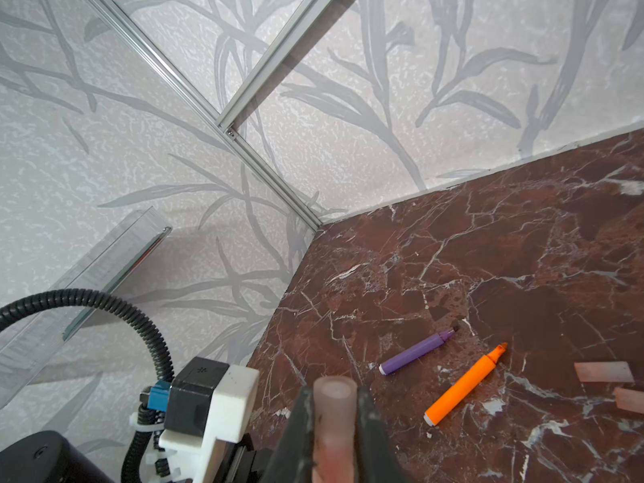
Work out whether the pen cap located at (334, 393) or the point at (641, 280) is the more distant one. point at (641, 280)
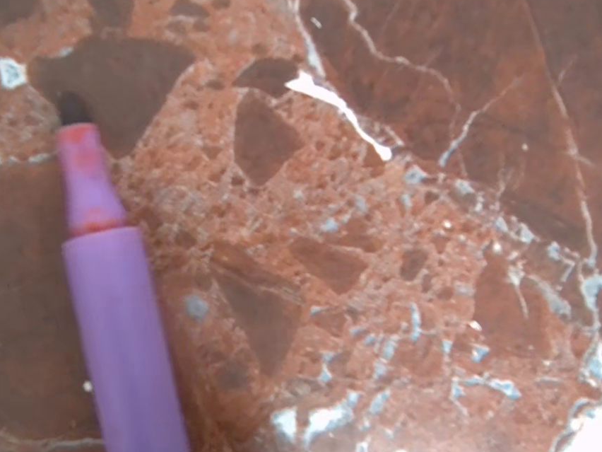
Work out whether the purple pen located at (138, 390) or the point at (567, 257) is the more distant one. point at (567, 257)
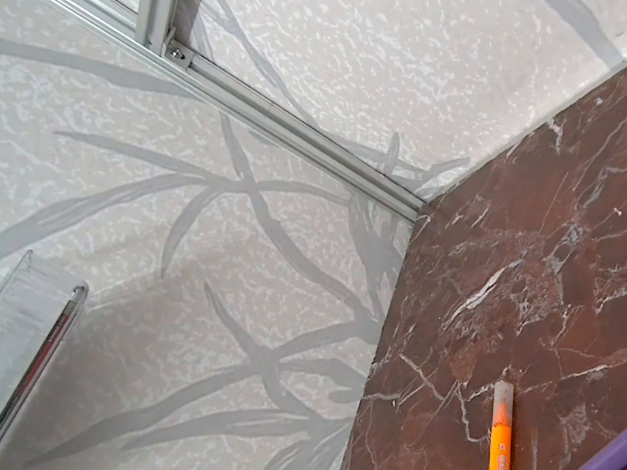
Work out whether the point at (452, 99) or the point at (152, 92) is the more distant one. point at (152, 92)
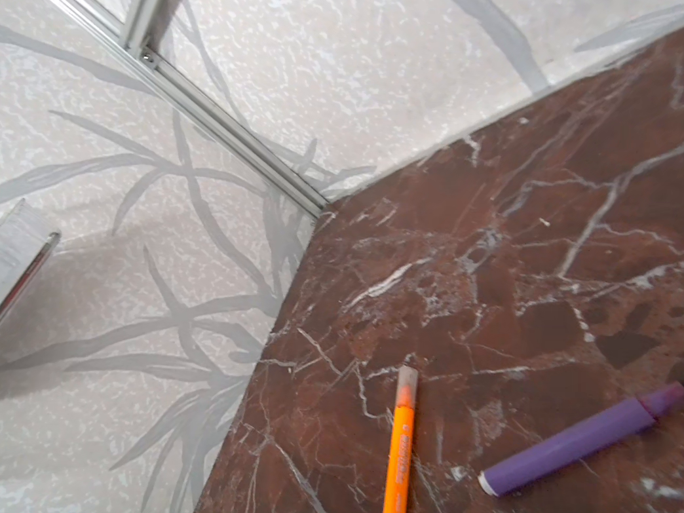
Work out whether the purple pen located at (588, 440) or the capped orange pen located at (398, 453) is the more distant one. capped orange pen
